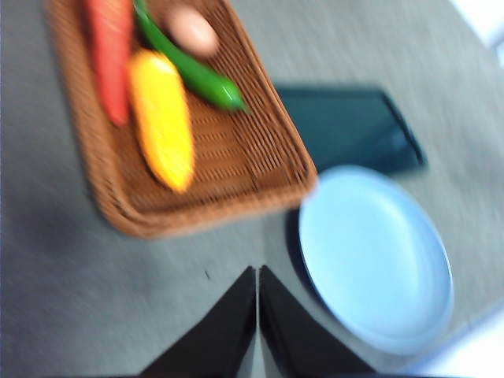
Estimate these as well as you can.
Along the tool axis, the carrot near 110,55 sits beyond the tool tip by 25.2 centimetres.
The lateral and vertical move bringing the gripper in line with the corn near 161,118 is 8.4 centimetres left and 2.0 centimetres up.
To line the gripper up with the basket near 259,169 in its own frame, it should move 0.1 centimetres right and 4.1 centimetres down.
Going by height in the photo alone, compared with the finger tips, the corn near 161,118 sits higher.
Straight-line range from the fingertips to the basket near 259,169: 25.8 centimetres.
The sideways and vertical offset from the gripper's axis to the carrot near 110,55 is 13.8 centimetres left and 7.1 centimetres up.
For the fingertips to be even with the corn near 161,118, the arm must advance 20.8 centimetres.
